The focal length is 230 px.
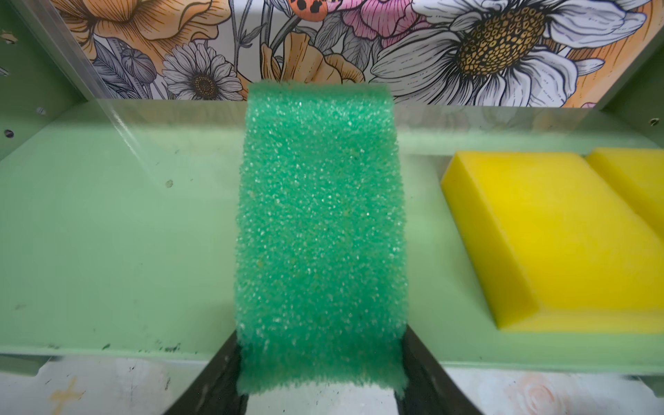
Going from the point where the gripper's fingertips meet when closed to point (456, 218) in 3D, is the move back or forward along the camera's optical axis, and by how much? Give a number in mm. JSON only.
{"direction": "forward", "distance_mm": 43}

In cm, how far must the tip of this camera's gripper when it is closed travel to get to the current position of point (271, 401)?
14.2

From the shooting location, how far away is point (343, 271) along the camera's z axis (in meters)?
0.082

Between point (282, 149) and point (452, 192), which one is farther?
point (452, 192)

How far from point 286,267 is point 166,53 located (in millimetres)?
432

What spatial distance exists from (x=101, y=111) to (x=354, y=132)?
250mm

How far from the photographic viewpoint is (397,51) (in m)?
0.339

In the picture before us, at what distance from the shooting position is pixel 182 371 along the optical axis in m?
0.198

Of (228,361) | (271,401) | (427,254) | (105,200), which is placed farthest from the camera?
(271,401)

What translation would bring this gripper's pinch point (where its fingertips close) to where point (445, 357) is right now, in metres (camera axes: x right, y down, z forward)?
(0.052, 0.010, 0.003)

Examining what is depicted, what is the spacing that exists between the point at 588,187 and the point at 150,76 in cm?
53.5

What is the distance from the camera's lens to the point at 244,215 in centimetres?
8.8

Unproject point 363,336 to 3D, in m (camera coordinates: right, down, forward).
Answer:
(0.013, 0.042, 0.076)

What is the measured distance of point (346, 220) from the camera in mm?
87

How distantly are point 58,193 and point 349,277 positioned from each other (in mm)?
197

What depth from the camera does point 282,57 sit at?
354mm

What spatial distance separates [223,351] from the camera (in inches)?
2.97

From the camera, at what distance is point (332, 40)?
1.096 feet

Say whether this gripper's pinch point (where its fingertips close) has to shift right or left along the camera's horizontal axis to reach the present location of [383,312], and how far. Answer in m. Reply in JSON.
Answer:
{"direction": "right", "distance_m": 0.021}

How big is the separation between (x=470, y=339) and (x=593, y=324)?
46 millimetres

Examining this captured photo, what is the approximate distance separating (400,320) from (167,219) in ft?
0.449

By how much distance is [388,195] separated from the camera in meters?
0.089

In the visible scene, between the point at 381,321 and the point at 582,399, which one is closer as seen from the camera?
the point at 381,321

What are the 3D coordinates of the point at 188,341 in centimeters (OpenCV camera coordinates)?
(-5.8, 5.7, 10.1)

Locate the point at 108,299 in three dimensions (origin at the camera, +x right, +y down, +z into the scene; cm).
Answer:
(-10.3, 4.5, 11.1)

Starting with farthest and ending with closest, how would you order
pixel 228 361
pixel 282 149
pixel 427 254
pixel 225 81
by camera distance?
pixel 225 81, pixel 427 254, pixel 282 149, pixel 228 361

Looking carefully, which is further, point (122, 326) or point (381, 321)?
point (122, 326)
